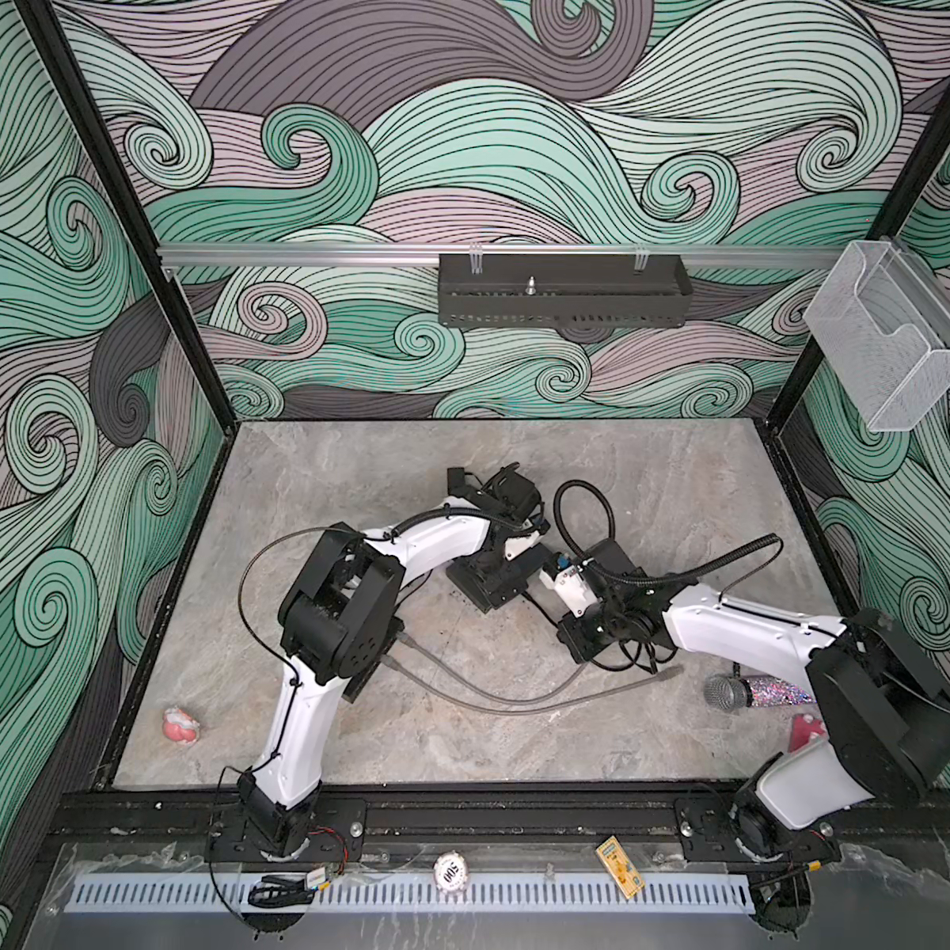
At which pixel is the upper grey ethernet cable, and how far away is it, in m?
(457, 674), 0.886 m
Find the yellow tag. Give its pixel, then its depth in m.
(631, 880), 0.701 m
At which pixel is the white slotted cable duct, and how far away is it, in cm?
(463, 893), 70.6 cm
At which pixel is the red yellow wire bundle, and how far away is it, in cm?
(346, 856), 72.0 cm
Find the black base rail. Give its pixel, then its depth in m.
(335, 826), 0.754 m
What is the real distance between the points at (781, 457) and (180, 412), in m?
1.25
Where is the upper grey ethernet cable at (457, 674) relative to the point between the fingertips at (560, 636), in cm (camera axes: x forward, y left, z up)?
-1.3, 15.9, -5.6
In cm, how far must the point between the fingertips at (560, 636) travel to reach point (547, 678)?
6.6
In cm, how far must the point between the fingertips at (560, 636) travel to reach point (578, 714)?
11.5
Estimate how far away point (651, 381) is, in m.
1.23
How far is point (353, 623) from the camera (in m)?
0.54
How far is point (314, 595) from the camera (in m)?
0.56
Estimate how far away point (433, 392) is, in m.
1.22
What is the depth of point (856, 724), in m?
0.45
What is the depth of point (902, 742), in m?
0.44
